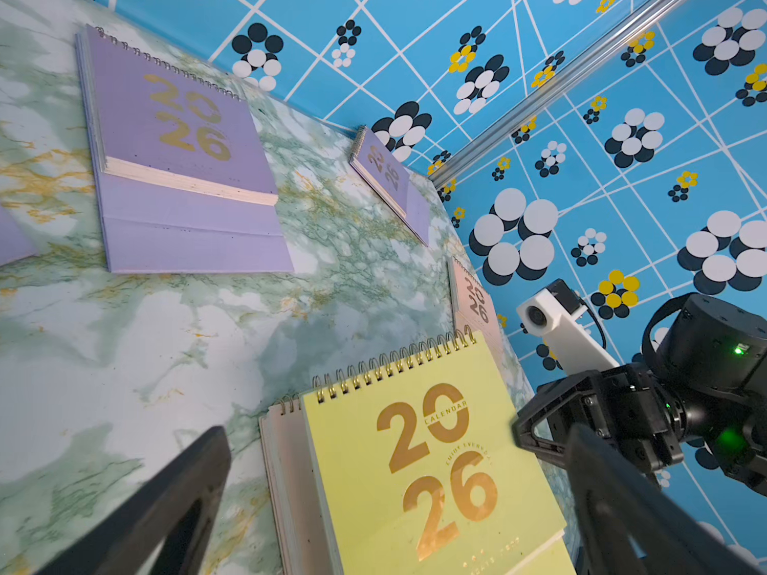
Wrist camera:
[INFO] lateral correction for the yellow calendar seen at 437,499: right: 3 cm
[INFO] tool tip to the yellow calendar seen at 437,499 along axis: 7 cm
